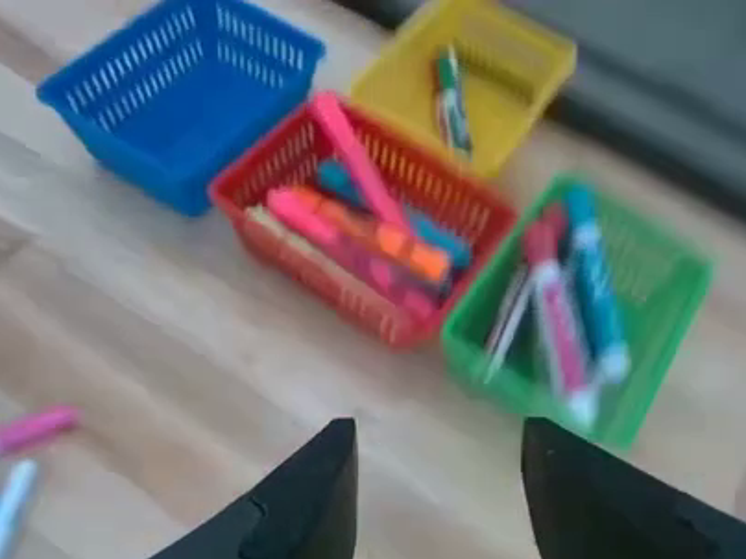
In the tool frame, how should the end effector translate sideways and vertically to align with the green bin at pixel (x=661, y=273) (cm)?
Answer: 17.0 right and 4.3 down
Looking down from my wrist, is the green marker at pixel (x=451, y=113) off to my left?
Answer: no
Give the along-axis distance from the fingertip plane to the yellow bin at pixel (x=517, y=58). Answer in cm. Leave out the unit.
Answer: 41.1
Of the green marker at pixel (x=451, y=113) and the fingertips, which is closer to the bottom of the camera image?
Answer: the fingertips
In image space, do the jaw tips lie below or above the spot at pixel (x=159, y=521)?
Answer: above
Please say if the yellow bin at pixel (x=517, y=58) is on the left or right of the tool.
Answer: right
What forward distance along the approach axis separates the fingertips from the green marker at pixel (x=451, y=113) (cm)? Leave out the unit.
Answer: 37.8
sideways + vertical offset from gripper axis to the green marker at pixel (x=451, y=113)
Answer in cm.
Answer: 4.0 right and 5.4 up
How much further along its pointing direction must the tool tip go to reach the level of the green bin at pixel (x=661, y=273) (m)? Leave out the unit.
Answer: 0.280
